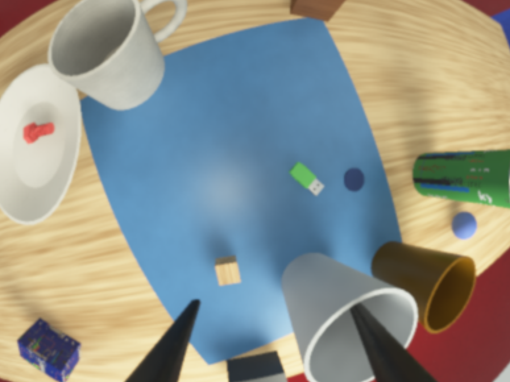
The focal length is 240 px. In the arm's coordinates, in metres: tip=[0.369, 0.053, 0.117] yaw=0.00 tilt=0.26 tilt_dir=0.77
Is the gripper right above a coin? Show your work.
Coin: at (353, 179)
Spot straight below the gripper: (255, 260)
Gap right in the image ≈ 0.101 m
Gap up in the image ≈ 0.073 m
Image right, in the arm's axes = (cos(yaw), sin(yaw)) = (cos(0.00), sin(0.00)) = (1.000, 0.000)
Image up, in the arm's axes = (-sin(yaw), cos(yaw)) = (0.000, 1.000)
Move = gap right × image right + gap up × image up = 0.101 × (1.000, 0.000) + 0.073 × (0.000, 1.000) = (0.101, 0.073) m
Goal = tip + move = (0.369, 0.053) + (0.101, 0.073) = (0.470, 0.126) m
Distance to move = √(0.101² + 0.073²) = 0.125 m
Lined up (within 0.02 m)? 0.125 ≥ 0.02, so no
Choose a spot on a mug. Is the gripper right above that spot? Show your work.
Mug: at (104, 37)
Spot straight below the gripper: (255, 260)
Gap right in the image ≈ -0.139 m
Gap up in the image ≈ 0.210 m
Image right, in the arm's axes = (cos(yaw), sin(yaw)) = (cos(0.00), sin(0.00)) = (1.000, 0.000)
Image up, in the arm's axes = (-sin(yaw), cos(yaw)) = (0.000, 1.000)
Move = gap right × image right + gap up × image up = -0.139 × (1.000, 0.000) + 0.210 × (0.000, 1.000) = (-0.139, 0.210) m
Goal = tip + move = (0.369, 0.053) + (-0.139, 0.210) = (0.230, 0.263) m
Distance to move = √((-0.139)² + 0.210²) = 0.252 m
Lined up (within 0.02 m)? 0.252 ≥ 0.02, so no
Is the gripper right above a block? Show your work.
Block: at (227, 270)
Spot straight below the gripper: (255, 260)
Gap right in the image ≈ -0.027 m
Gap up in the image ≈ -0.001 m
Image right, in the arm's axes = (cos(yaw), sin(yaw)) = (cos(0.00), sin(0.00)) = (1.000, 0.000)
Image up, in the arm's axes = (-sin(yaw), cos(yaw)) = (0.000, 1.000)
Move = gap right × image right + gap up × image up = -0.027 × (1.000, 0.000) + (-0.001) × (0.000, 1.000) = (-0.027, -0.001) m
Goal = tip + move = (0.369, 0.053) + (-0.027, -0.001) = (0.342, 0.052) m
Distance to move = √((-0.027)² + (-0.001)²) = 0.027 m
Lined up (within 0.02 m)? 0.027 ≥ 0.02, so no
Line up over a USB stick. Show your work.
USB stick: at (306, 178)
Spot straight below the gripper: (255, 260)
Gap right in the image ≈ 0.047 m
Gap up in the image ≈ 0.075 m
Image right, in the arm's axes = (cos(yaw), sin(yaw)) = (cos(0.00), sin(0.00)) = (1.000, 0.000)
Image up, in the arm's axes = (-sin(yaw), cos(yaw)) = (0.000, 1.000)
Move = gap right × image right + gap up × image up = 0.047 × (1.000, 0.000) + 0.075 × (0.000, 1.000) = (0.047, 0.075) m
Goal = tip + move = (0.369, 0.053) + (0.047, 0.075) = (0.416, 0.128) m
Distance to move = √(0.047² + 0.075²) = 0.089 m
Lined up to begin with (within 0.02 m)? 0.089 ≥ 0.02, so no
